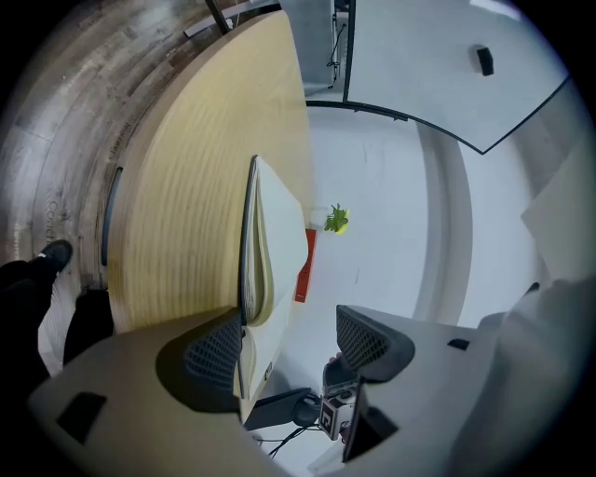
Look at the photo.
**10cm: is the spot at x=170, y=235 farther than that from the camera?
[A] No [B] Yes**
[A]

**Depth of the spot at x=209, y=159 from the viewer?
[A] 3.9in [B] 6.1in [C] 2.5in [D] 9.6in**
[C]

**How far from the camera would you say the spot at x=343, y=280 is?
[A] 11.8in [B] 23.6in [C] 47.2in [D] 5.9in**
[B]

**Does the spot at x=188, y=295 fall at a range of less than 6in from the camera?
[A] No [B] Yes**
[B]

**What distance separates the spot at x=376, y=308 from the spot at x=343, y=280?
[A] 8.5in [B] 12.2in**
[A]

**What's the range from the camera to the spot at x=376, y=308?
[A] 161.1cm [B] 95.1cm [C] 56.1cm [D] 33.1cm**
[C]

